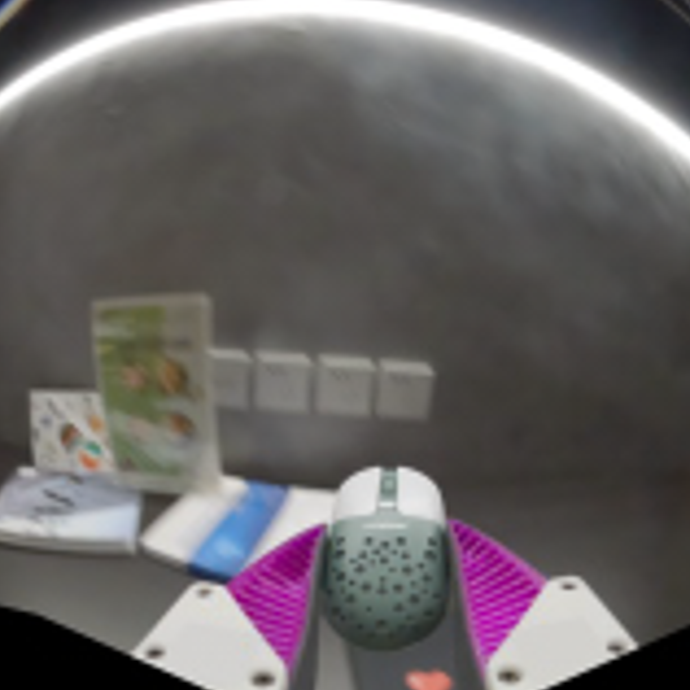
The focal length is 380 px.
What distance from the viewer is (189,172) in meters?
0.563

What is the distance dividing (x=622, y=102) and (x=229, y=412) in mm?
1117

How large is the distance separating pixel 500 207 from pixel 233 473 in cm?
66.8

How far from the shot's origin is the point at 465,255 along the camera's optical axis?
0.613 m

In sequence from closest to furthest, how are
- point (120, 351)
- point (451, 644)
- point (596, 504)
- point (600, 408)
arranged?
point (451, 644) → point (120, 351) → point (596, 504) → point (600, 408)

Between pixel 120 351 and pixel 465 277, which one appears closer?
pixel 120 351

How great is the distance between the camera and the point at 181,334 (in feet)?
1.708

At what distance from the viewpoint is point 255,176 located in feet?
1.881

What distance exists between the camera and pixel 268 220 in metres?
0.585

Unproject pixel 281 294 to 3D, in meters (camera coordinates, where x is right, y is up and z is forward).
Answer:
(-0.101, 0.081, 0.602)

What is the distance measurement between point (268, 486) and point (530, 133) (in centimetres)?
79.8

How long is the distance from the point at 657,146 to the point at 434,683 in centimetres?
115.2

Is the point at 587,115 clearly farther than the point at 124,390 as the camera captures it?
Yes

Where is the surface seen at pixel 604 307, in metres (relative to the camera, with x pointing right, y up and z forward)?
(0.523, 0.088, 0.645)

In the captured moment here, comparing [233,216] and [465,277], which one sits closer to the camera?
[233,216]

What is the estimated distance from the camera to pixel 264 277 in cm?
59.7

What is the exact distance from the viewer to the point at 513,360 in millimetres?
644

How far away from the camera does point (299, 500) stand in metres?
0.552

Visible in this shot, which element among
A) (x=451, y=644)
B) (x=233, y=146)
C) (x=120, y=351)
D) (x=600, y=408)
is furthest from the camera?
(x=600, y=408)

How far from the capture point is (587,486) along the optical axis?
674mm

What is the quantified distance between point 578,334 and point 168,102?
902mm

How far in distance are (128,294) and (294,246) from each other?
0.302 metres

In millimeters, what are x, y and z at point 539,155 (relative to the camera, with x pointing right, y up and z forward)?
(358, 374, 594)
